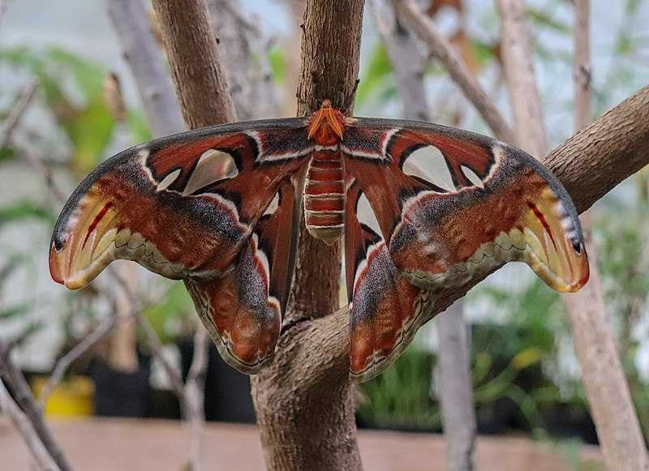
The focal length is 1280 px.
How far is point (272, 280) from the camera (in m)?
0.621
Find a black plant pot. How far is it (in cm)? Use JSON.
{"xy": [221, 387], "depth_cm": 196.8}
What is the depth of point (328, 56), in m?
0.597
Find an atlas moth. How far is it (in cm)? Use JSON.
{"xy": [321, 185], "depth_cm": 60.6}
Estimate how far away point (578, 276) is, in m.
0.537
